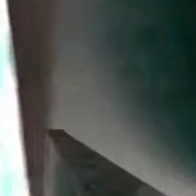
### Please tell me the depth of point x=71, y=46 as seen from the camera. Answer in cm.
13.1 centimetres.

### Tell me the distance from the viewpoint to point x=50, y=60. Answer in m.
0.130 metres.

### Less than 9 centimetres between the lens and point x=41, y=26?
No.

